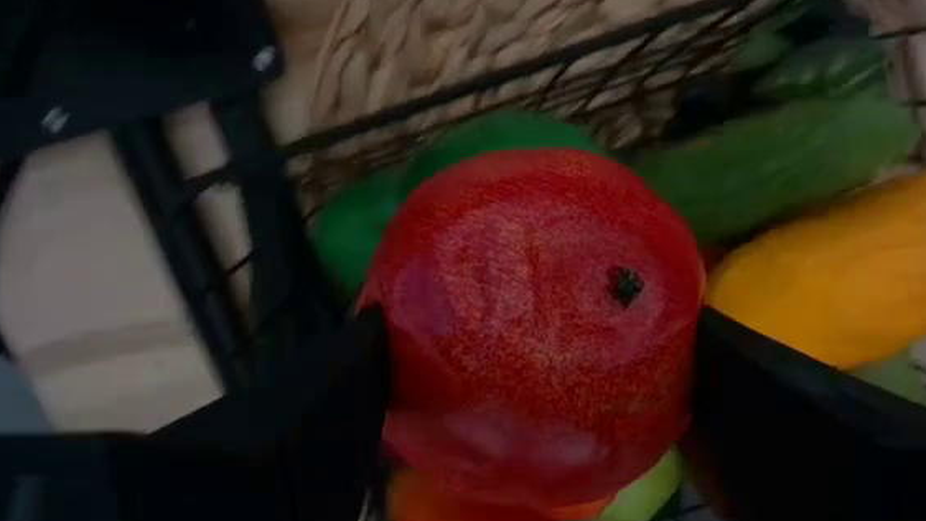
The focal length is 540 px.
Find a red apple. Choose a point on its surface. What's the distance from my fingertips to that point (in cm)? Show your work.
Where the fingertips would meet: at (539, 334), depth ≈ 11.0 cm
Red apple: at (536, 319), depth ≈ 9.0 cm
Ahead = object depth − fingertip depth = 9.0 − 11.0 = -2.0 cm
Right of the fingertips ≈ -0.2 cm
Down from the fingertips ≈ -0.6 cm
Distance = √(ahead² + right² + down²) = √((-2.0)² + (-0.2)² + (-0.6)²) = 2.1 cm
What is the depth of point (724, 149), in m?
0.19
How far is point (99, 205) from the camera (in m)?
0.28
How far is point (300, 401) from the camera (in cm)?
6.6
